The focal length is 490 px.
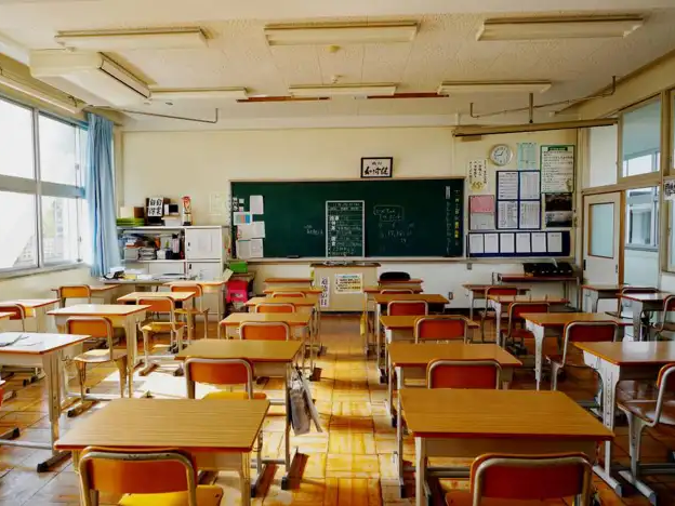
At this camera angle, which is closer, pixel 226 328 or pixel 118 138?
pixel 226 328

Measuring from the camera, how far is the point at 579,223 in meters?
7.83

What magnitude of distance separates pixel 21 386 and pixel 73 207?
10.5ft

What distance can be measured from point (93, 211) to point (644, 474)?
673 centimetres

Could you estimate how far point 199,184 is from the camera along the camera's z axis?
26.2 feet

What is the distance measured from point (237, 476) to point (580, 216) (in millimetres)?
6914

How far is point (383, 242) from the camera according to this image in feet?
26.2

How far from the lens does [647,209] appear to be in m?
6.37

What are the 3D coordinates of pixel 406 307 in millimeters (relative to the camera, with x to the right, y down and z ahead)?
(622, 497, 4503)

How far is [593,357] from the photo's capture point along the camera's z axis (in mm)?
2896

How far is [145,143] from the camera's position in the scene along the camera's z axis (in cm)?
797

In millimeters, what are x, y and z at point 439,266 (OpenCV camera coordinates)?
(1645, 219, 8010)

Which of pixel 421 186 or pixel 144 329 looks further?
pixel 421 186

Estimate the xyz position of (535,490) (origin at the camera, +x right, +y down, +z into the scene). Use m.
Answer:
(0.57, 0.68, 1.43)

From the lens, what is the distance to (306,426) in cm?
237

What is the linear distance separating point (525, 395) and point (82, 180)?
6758mm

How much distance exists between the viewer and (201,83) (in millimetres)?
5956

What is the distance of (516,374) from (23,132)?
607 centimetres

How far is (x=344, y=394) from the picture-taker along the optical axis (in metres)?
4.16

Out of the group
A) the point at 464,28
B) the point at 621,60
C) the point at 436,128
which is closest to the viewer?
the point at 464,28

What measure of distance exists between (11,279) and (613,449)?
5.70m

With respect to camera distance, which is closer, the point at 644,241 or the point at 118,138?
the point at 644,241

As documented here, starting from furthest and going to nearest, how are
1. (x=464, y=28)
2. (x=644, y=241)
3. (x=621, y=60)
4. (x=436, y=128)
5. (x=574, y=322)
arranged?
(x=436, y=128) → (x=644, y=241) → (x=621, y=60) → (x=464, y=28) → (x=574, y=322)
